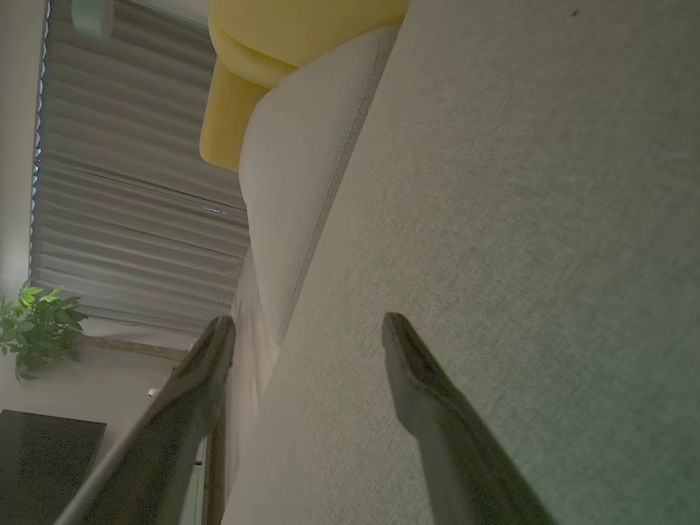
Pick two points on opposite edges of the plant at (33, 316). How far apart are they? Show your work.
Actual size ≈ 66.3 cm
Endpoints: (21, 288), (53, 360)
Size in the image = sqrt((53 - 21)^2 + (360 - 288)^2) = 79 px
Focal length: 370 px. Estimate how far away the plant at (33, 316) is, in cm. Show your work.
Distance = focal length * actual size / size in the image = 370 * 66.3 / 79 = 310.5 cm
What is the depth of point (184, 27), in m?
2.930
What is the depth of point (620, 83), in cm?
11.8
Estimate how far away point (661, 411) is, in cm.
9.3
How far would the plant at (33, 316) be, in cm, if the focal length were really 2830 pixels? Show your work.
Distance = focal length * actual size / size in the image = 2830 * 66.3 / 79 = 2375.1 cm
